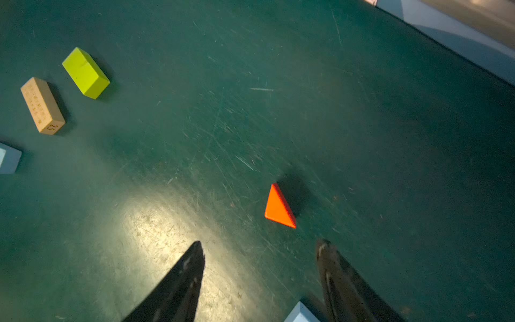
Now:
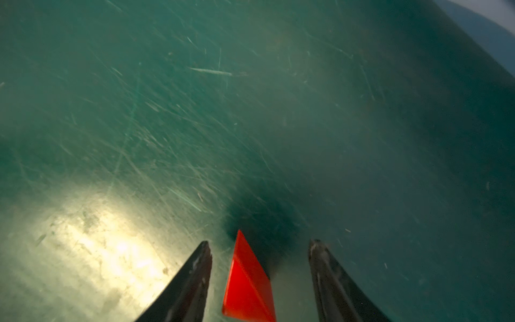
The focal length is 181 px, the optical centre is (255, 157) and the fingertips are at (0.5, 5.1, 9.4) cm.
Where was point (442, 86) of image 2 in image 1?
[424, 88]
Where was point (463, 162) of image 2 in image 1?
[445, 143]
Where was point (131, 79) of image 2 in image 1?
[218, 96]
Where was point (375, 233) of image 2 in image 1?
[372, 192]
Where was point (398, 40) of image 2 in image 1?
[387, 60]
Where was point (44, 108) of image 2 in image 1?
[176, 113]
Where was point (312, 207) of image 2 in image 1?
[324, 171]
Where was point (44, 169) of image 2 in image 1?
[174, 144]
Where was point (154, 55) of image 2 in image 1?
[230, 83]
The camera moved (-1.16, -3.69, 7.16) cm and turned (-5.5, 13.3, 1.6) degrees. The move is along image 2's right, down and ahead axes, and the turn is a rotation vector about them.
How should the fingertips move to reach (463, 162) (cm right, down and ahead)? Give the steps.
Same point in image 1: (445, 143)
Lens distortion: small
Corrected for the turn = (445, 143) rotated by (5.5, -13.3, -1.6) degrees = (374, 125)
Parallax in x = 374 - 463 = -89 px
Pixels from centre = 374 - 255 = 119 px
Depth = (focal length * move right - pixels from centre * move ahead) / parallax = (181 * (-1.16) - 119 * 7.16) / (-89) = (-209.96 - 852.04) / (-89) = -1062 / (-89) = 11.9 cm
Right of the camera = (x - centre x) * depth / focal length = (463 - 255) * 11.9 / 181 = 13.7 cm
Down from the camera = (y - centre y) * depth / focal length = (162 - 157) * 11.9 / 181 = 0.3 cm
Offset = (right, down, depth) - fingertips = (13.7, 0.3, 11.9) - (0.5, 5.1, 9.4) = (13.2, -4.8, 2.5) cm
Would the fingertips close on that exact spot? no
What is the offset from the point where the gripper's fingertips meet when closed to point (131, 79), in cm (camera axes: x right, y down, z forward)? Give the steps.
Same point in image 1: (218, 96)
Lens distortion: small
Corrected for the turn = (218, 96) rotated by (5.5, -13.3, -1.6) degrees = (166, 72)
Parallax in x = 166 - 131 = 35 px
Pixels from centre = 166 - 255 = -89 px
Depth = (focal length * move right - pixels from centre * move ahead) / parallax = (181 * (-1.16) - (-89) * 7.16) / 35 = (-209.96 - (-637.24)) / 35 = 427.28 / 35 = 12.2 cm
Right of the camera ≈ -8.4 cm
Down from the camera ≈ -4.9 cm
Offset = (right, down, depth) - fingertips = (-8.4, -4.9, 12.2) - (0.5, 5.1, 9.4) = (-8.9, -10.0, 2.8) cm
Would the fingertips close on that exact spot? no
